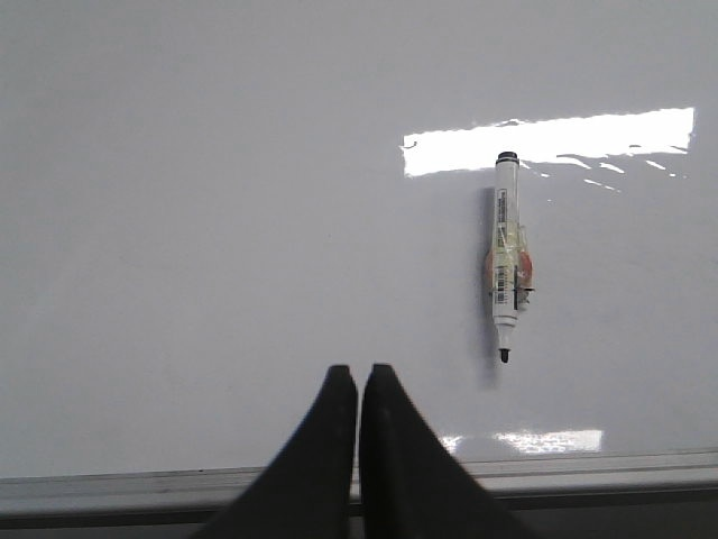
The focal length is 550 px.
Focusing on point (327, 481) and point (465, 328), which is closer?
point (327, 481)

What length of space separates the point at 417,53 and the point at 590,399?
0.273 m

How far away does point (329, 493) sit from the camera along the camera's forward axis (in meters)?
0.070

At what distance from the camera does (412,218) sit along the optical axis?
375mm

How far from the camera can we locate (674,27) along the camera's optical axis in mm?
431

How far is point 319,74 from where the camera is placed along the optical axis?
1.379ft

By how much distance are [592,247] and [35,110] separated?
0.404 meters

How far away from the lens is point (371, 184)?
0.385 metres

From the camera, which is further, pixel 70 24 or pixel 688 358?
pixel 70 24

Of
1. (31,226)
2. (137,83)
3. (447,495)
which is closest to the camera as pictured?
(447,495)

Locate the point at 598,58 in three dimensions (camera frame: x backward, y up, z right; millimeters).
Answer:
(-422, 142, 181)

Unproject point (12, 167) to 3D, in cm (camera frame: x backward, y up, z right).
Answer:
(-38.8, 5.5, -24.1)

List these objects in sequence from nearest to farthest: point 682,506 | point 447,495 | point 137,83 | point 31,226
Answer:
point 447,495 → point 682,506 → point 31,226 → point 137,83

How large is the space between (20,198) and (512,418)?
350mm

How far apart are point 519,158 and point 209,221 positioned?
0.723 ft

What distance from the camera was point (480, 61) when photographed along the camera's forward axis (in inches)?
16.67

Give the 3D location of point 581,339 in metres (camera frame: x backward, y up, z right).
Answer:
(-0.344, -0.057, 0.137)

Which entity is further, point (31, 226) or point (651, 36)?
point (651, 36)

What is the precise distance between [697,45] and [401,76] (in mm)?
227

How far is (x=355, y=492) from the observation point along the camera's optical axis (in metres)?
0.102

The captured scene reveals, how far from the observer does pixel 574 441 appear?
0.322 m

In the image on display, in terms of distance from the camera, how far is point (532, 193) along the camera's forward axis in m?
0.382

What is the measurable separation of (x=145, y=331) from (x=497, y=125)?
0.278 m
